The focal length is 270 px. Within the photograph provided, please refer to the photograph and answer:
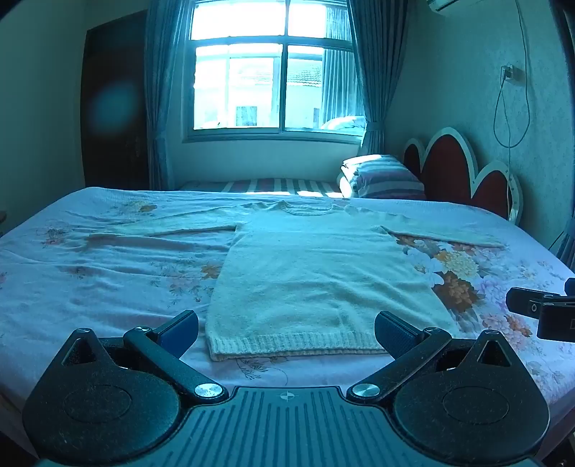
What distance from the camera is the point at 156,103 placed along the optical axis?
6.009 feet

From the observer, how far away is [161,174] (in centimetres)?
209.3

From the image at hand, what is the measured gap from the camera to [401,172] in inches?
64.22

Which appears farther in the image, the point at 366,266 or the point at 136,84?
the point at 136,84

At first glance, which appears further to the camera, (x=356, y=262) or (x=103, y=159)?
(x=103, y=159)

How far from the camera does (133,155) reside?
6.964ft

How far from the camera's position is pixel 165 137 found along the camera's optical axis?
202.2 centimetres

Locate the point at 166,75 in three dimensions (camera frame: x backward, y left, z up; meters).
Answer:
(-1.740, 1.023, 1.455)

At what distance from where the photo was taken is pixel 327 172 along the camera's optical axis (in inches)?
91.15

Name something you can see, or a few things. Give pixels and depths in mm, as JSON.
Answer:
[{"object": "floral bedsheet", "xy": [108, 273], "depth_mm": 434}, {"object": "pale knit sweater", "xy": [316, 273], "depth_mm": 505}]

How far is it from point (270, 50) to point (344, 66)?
0.681 meters

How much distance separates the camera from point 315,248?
1.923 ft

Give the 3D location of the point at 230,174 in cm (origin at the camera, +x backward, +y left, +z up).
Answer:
(-228.7, 51.6, 66.4)

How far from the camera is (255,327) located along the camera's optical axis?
0.372 metres

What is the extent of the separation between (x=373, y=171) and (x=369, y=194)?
169 millimetres

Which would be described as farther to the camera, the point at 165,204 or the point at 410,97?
the point at 410,97

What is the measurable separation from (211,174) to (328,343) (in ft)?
7.245

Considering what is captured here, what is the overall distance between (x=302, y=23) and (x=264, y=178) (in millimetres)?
1543
